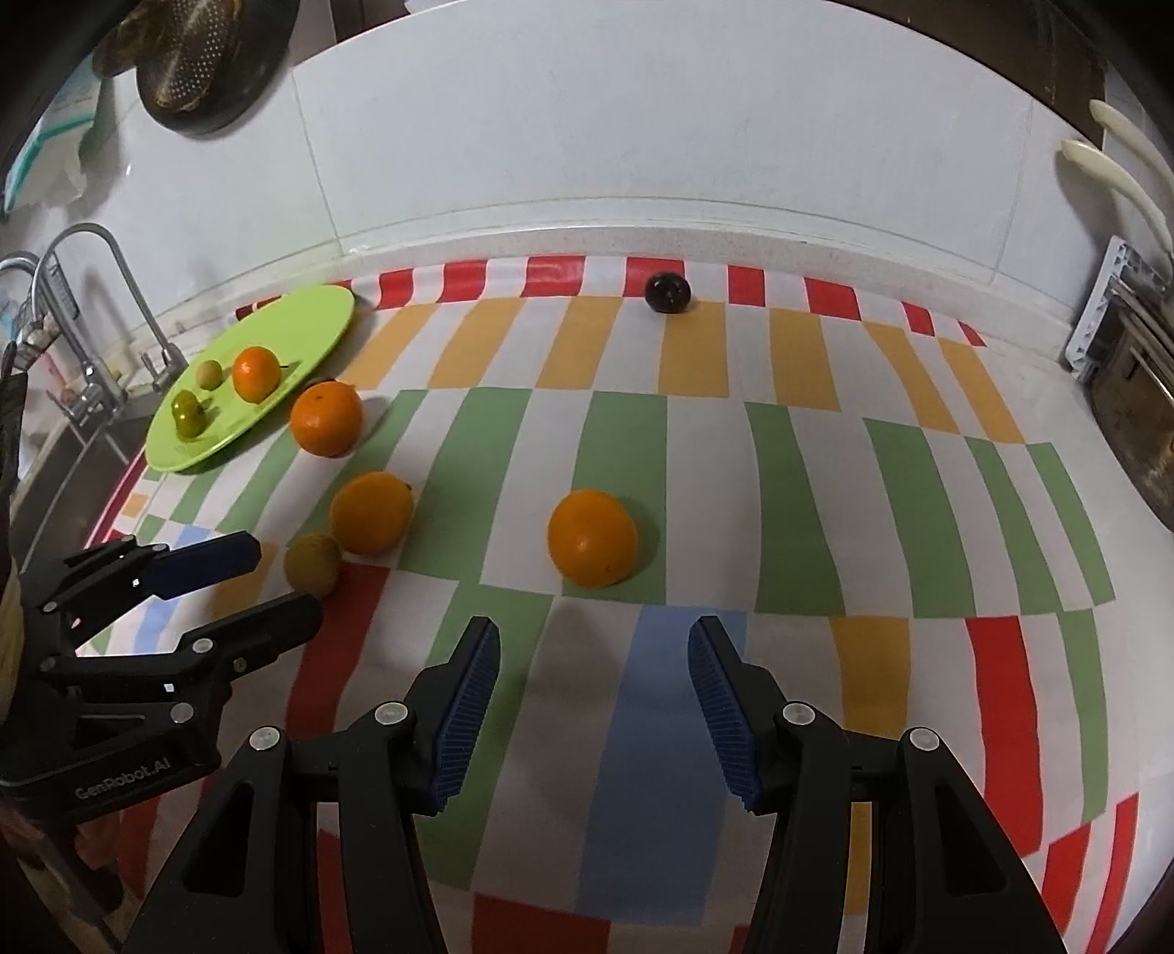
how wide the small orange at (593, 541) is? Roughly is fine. Somewhere near 31mm.
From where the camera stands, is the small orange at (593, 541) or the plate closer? the small orange
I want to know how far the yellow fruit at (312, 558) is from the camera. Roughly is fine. Close to 154mm.
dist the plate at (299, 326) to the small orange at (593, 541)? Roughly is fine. About 338mm, straight-line.
